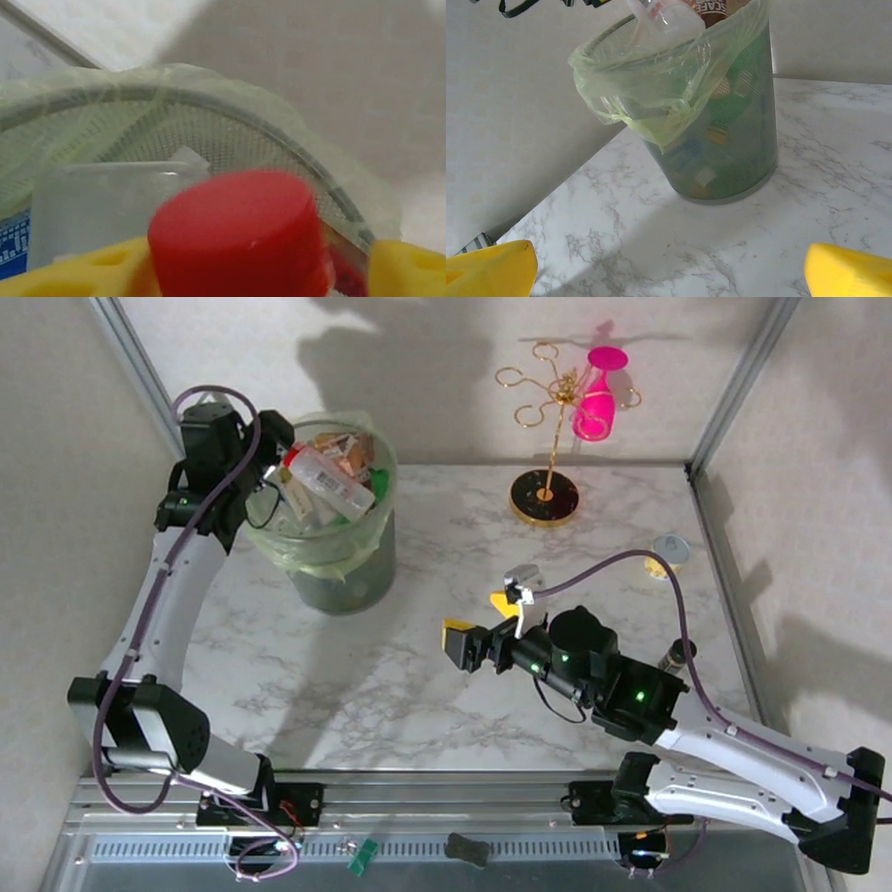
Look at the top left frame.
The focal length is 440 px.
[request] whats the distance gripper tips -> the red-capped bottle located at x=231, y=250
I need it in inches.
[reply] 0.7 in
